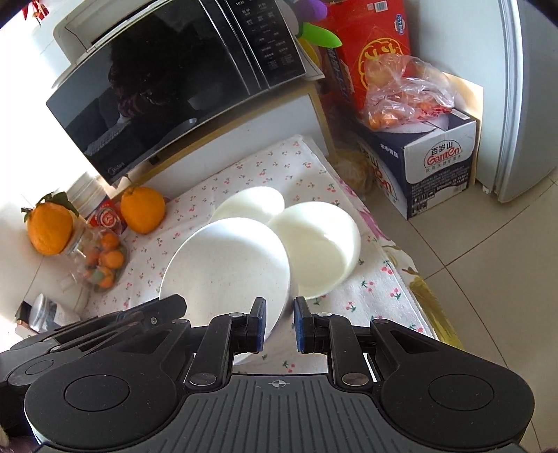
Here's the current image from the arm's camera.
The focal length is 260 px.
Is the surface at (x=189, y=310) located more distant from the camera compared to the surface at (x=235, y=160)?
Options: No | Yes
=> No
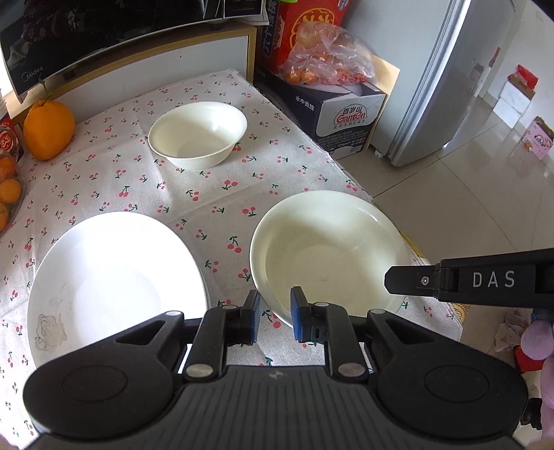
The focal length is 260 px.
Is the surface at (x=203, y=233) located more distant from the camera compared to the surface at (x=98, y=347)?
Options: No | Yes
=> Yes
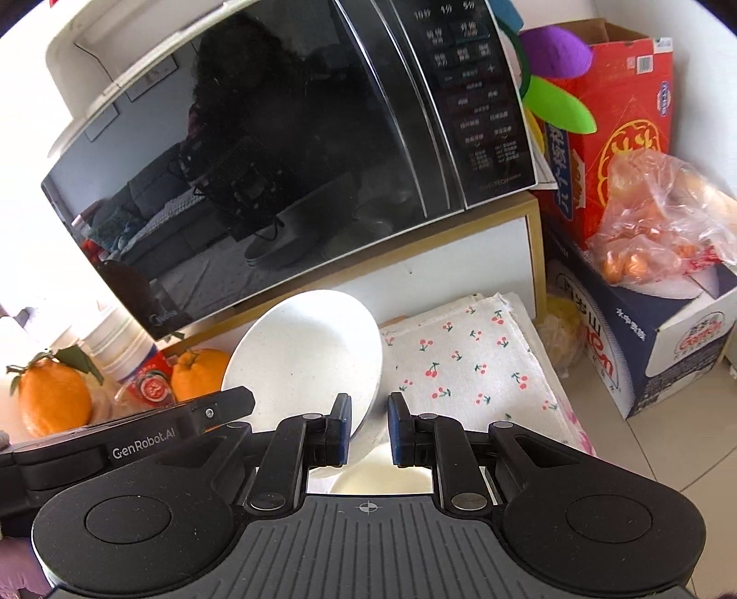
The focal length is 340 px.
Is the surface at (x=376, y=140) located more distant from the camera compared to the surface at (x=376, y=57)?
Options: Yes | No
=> Yes
